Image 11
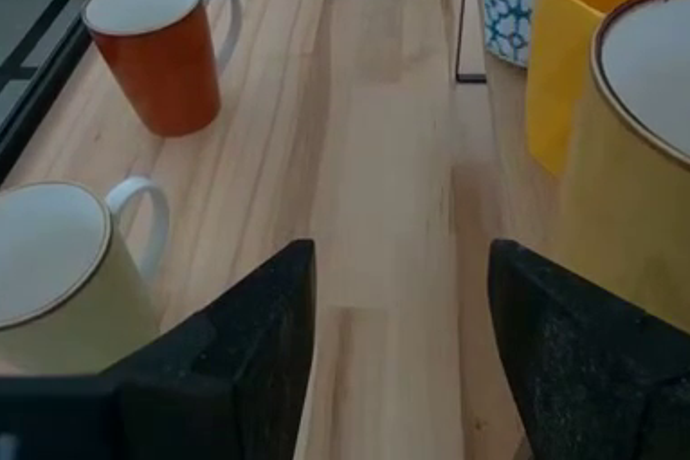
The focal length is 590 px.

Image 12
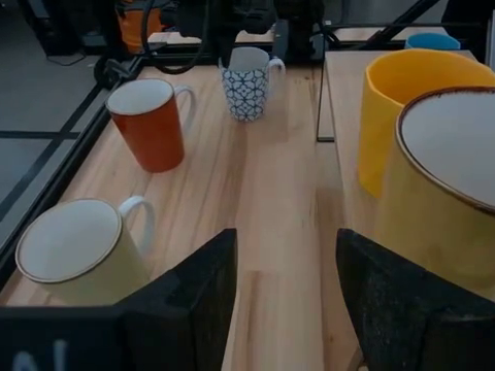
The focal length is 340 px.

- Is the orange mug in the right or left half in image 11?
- left
